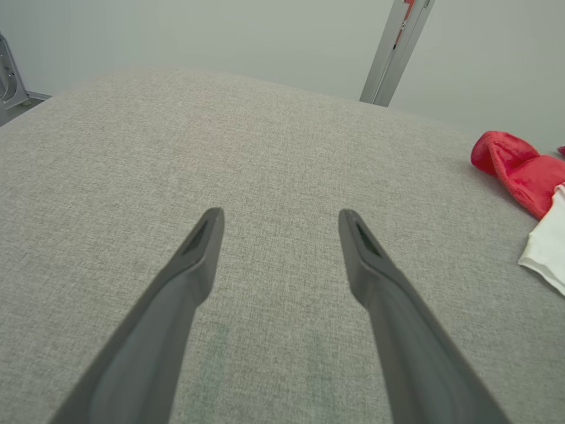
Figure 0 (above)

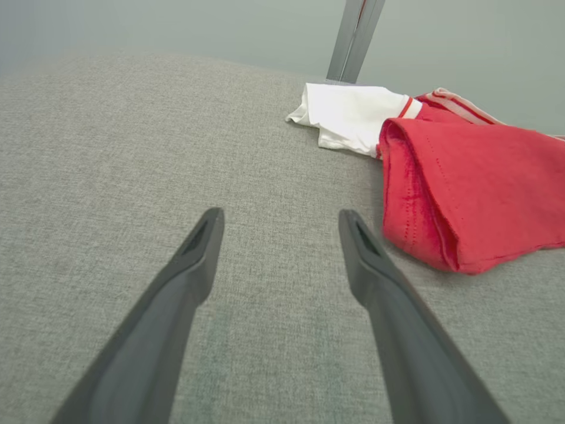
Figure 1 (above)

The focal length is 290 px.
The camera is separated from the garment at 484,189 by 17.5 centimeters.
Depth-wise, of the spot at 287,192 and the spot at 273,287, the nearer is the spot at 273,287.
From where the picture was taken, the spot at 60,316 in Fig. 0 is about 13.9 centimeters away.
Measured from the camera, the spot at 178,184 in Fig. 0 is 21.1 centimeters away.
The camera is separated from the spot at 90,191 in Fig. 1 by 17.4 centimeters.
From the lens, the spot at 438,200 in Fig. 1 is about 16.4 centimeters away.
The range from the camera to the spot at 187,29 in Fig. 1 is 61.6 centimeters.
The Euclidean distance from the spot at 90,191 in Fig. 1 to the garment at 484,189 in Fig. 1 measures 24.2 centimeters.
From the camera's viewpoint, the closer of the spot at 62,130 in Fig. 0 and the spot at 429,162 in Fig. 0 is the spot at 62,130 in Fig. 0.
